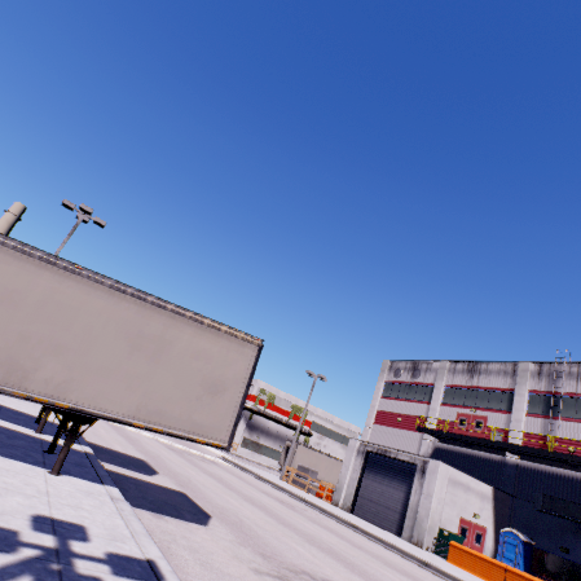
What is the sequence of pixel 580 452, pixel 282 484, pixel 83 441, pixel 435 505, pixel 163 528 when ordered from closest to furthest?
pixel 163 528
pixel 83 441
pixel 435 505
pixel 580 452
pixel 282 484

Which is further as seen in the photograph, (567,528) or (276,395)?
(276,395)

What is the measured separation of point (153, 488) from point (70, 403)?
5.50 metres

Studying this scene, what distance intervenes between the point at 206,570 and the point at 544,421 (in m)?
30.2

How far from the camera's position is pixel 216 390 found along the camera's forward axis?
1057 centimetres

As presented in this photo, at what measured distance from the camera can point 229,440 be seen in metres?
10.6

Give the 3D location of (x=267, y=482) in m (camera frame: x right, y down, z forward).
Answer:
(-1.63, 14.32, 32.10)

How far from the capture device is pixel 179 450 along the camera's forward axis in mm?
30293

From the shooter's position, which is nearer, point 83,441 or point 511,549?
point 83,441

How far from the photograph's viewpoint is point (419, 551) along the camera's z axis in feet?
73.7

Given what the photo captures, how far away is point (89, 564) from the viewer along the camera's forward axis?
207 inches

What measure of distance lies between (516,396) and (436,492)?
11835mm

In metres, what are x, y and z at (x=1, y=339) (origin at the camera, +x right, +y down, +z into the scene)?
(-5.62, 0.95, 8.52)

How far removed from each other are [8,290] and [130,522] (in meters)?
5.05

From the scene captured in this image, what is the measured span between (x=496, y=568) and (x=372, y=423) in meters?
23.0

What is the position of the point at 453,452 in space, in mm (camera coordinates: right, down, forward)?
(13701, 13464, 34645)

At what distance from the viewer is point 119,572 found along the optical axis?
5366mm

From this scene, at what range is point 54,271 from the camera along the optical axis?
29.8 ft

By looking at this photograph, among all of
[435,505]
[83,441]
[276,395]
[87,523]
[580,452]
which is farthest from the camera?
[276,395]

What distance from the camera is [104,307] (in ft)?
31.2

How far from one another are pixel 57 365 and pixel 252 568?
5.74m

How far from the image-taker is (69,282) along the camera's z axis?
9.21 m

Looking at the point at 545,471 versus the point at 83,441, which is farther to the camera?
the point at 545,471
